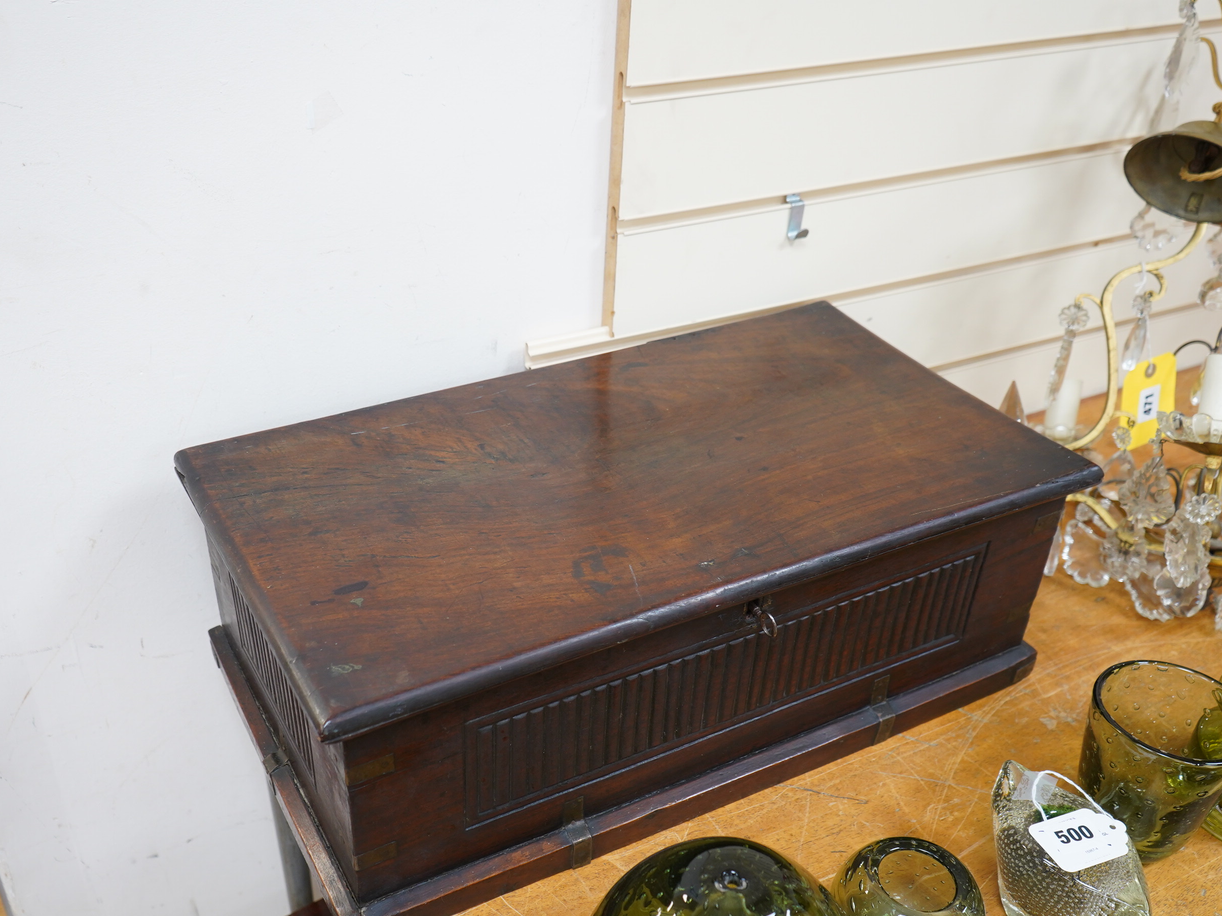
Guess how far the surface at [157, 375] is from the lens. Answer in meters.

0.918 m

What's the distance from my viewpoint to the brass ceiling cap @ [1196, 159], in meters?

1.067 m

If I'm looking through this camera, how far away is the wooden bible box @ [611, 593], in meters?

0.815 m

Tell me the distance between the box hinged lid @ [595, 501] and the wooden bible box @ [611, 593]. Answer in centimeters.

8.6 cm

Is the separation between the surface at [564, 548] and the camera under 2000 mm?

yes

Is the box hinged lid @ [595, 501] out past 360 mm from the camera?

yes

